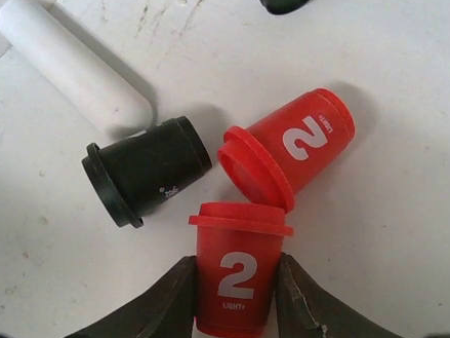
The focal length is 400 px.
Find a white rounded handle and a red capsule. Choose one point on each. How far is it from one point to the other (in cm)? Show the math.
White rounded handle: pixel (71, 63), depth ≈ 18.0 cm
Red capsule: pixel (235, 278), depth ≈ 12.9 cm
Gap in the image plane ≈ 11.6 cm
Depth gap = 18.0 - 12.9 = 5.1 cm
Straight-line distance = √(gap in the image plane² + depth gap²) = √(11.6² + 5.1²) = 12.7 cm
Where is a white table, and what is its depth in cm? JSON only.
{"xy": [440, 237], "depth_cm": 14.1}
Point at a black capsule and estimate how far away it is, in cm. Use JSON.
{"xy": [148, 171], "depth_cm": 14.4}
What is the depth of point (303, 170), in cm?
13.1
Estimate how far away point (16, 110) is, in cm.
19.9
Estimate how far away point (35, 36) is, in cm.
18.8
